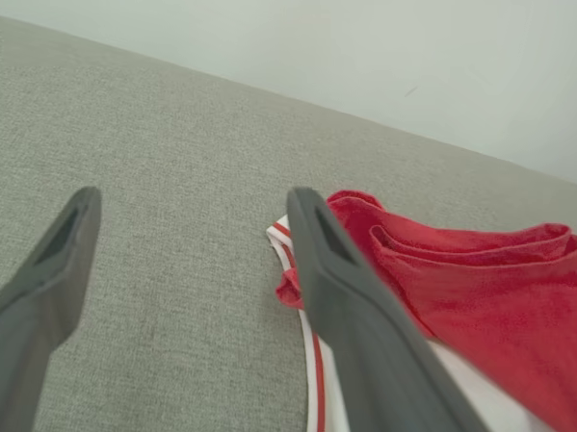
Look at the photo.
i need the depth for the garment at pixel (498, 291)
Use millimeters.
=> Estimated at 247 mm.
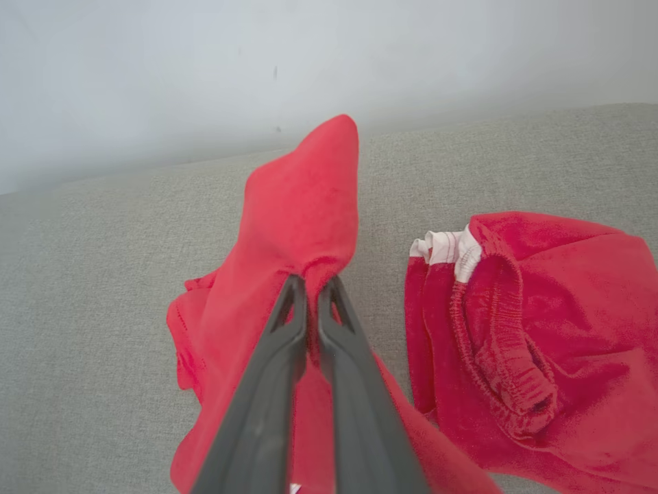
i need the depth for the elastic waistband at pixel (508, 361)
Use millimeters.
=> Estimated at 183 mm.
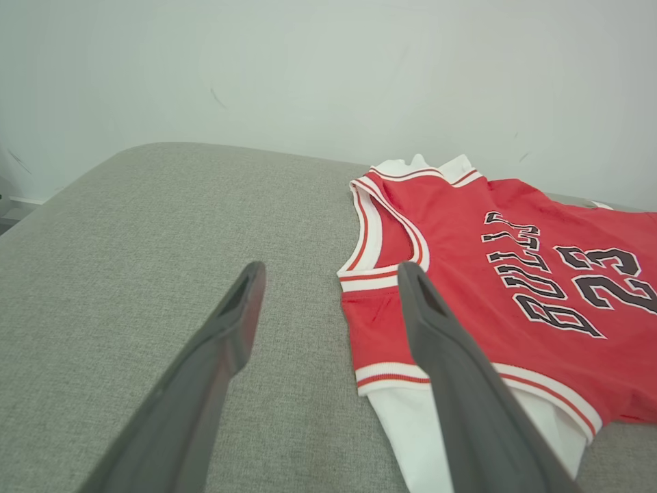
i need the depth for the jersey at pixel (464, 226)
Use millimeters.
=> Estimated at 330 mm.
